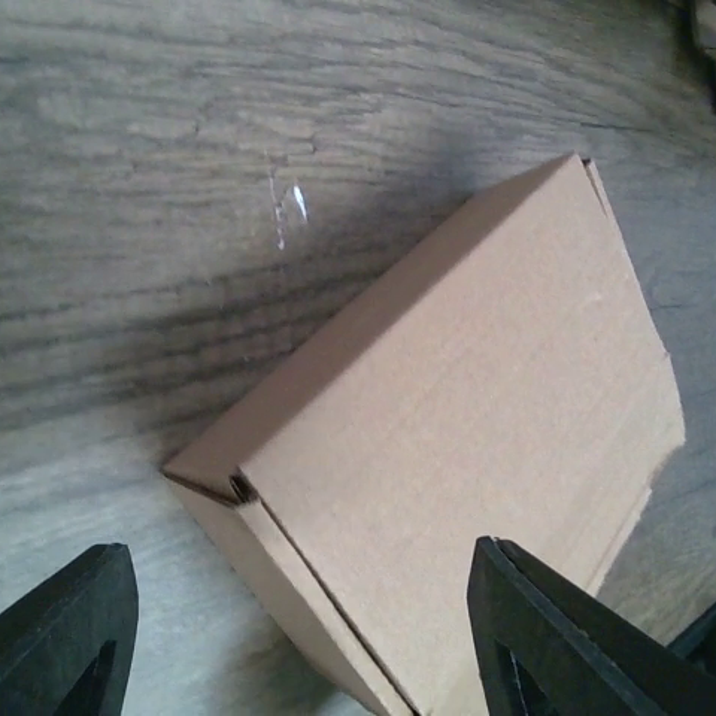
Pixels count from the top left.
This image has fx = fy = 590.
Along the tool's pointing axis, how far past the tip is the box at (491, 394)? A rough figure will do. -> 0.09 m
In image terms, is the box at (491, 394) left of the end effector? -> No
